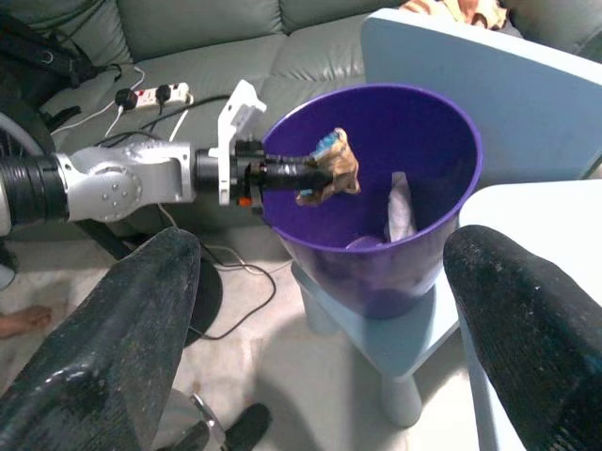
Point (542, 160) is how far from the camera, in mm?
About 463 mm.
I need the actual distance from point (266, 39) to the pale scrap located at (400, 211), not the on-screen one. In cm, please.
About 72.5 cm.
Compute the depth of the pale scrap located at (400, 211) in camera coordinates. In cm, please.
About 63.8 cm.
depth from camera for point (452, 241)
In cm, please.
About 9.7 cm.
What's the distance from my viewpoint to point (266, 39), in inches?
About 42.9 in.
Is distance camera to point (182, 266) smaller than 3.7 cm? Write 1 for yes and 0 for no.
0
